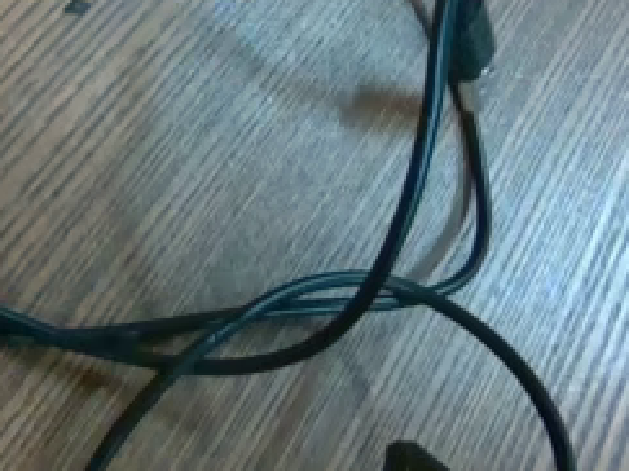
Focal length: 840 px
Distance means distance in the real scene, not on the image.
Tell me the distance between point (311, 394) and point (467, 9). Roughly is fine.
About 113 millimetres.
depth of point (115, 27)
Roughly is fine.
About 189 millimetres.
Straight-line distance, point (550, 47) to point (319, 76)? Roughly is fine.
About 79 millimetres.
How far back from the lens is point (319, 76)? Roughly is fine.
About 213 millimetres.
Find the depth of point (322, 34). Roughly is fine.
About 217 millimetres.
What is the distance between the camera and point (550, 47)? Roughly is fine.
About 254 millimetres.
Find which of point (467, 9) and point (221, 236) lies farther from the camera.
Point (467, 9).
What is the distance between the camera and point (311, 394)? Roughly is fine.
About 192 millimetres.
